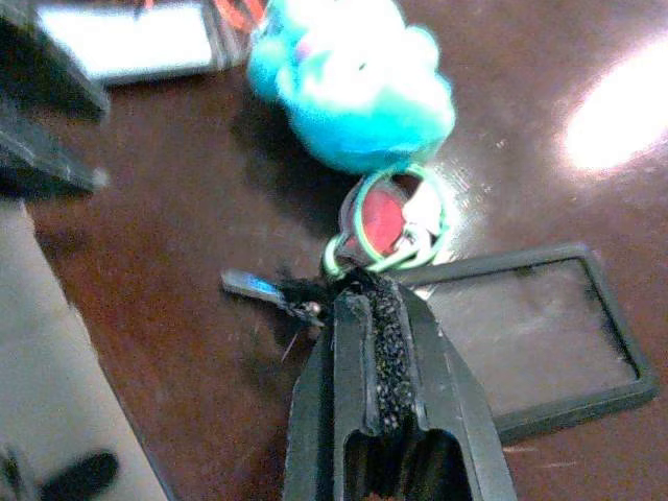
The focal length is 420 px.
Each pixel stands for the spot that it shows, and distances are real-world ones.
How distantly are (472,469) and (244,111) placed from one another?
17.2cm

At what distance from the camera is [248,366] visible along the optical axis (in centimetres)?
14.3

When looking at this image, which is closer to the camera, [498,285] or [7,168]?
[7,168]

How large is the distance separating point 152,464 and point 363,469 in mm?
90

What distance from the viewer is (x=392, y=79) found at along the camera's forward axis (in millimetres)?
152

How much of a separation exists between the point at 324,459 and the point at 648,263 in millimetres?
177

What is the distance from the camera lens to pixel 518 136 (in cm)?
20.2

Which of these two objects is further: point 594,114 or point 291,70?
point 594,114

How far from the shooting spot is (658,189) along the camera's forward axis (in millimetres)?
196

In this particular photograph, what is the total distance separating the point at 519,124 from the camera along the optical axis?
20.6 cm

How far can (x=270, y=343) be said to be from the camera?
148 mm

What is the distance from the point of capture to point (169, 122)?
0.603 feet

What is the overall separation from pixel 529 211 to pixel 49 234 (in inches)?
7.64

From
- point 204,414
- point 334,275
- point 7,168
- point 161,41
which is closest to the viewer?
point 7,168

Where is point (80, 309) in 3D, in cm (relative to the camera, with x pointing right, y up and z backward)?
(-8.9, -2.2, -14.6)

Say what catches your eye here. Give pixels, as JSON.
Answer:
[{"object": "green ring", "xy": [389, 236]}]

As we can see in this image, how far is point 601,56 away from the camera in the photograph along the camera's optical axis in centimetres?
23.6

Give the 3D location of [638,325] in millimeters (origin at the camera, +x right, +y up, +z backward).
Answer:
(118, -31, -163)
